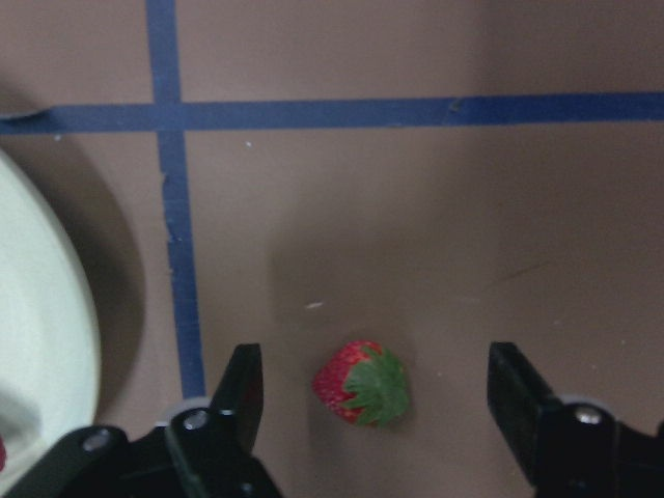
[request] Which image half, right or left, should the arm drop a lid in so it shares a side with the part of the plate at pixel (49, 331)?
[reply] Left.
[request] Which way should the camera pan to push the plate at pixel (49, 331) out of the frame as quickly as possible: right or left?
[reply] Right.
